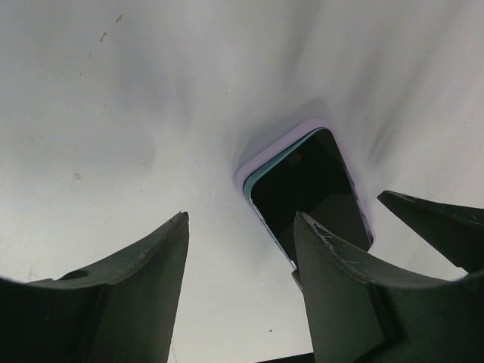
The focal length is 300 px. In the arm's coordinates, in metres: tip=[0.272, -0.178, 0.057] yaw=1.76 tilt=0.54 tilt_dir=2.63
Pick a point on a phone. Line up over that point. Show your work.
Phone: pixel (299, 174)
Going straight down, the gripper lands at: (215, 177)
Error right in the picture ~ 0.056 m
Error up in the picture ~ -0.004 m
Picture right, in the arm's axes = (cos(yaw), sin(yaw)) = (cos(1.76), sin(1.76)) = (-0.188, 0.982)
Picture up, in the arm's axes = (-sin(yaw), cos(yaw)) = (-0.982, -0.188)
Move = error right * picture right + error up * picture up = 0.056 * (-0.188, 0.982) + (-0.004) * (-0.982, -0.188) = (-0.007, 0.056) m
Goal = tip + move = (0.272, -0.178) + (-0.007, 0.056) = (0.265, -0.122) m
Distance to move = sqrt((-0.007)**2 + 0.056**2) = 0.056 m
Lined up to begin with (within 0.02 m)? 0.056 >= 0.02, so no
